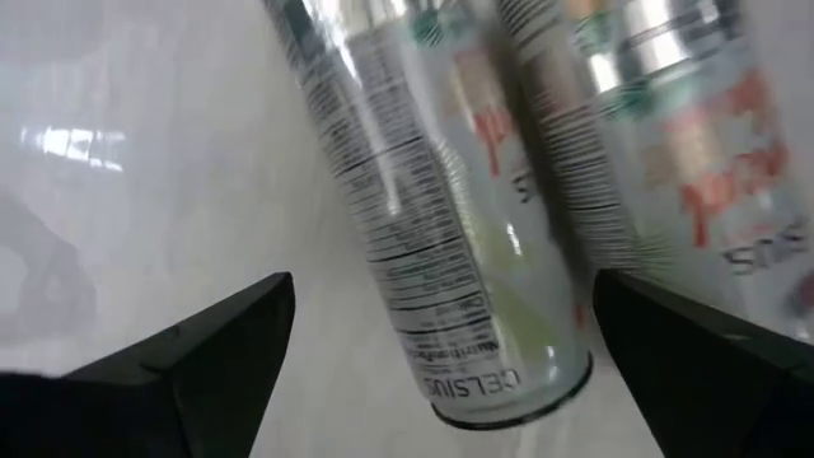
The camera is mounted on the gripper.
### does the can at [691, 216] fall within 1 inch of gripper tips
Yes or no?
No

